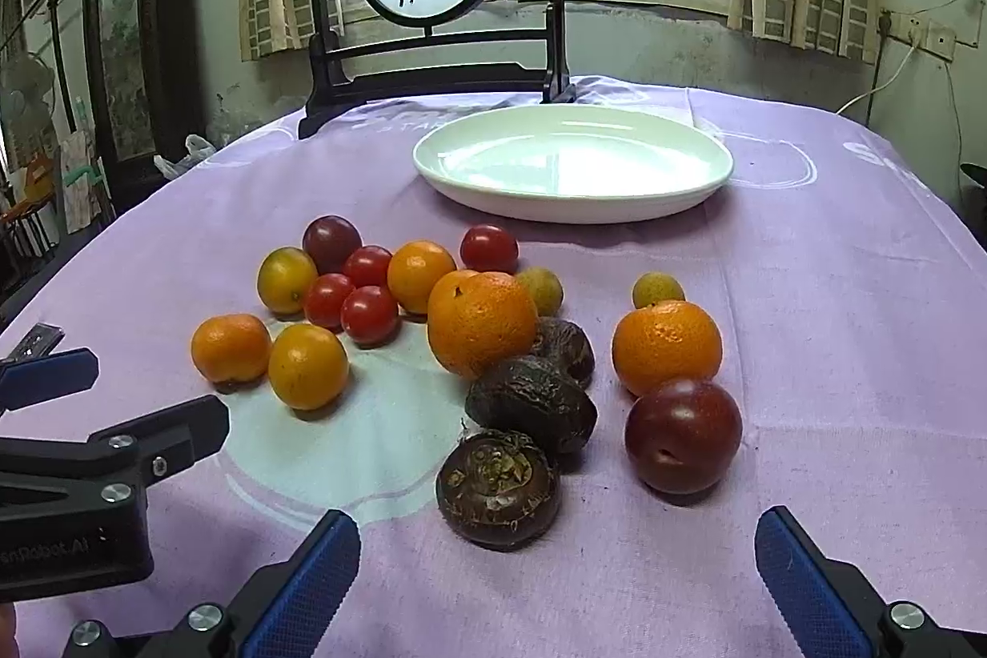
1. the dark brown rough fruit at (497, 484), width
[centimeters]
3.9
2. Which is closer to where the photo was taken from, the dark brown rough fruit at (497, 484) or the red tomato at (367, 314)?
dark brown rough fruit
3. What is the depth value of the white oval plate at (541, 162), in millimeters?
399
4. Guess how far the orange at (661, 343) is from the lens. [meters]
0.184
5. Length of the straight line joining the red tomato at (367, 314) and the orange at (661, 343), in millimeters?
138
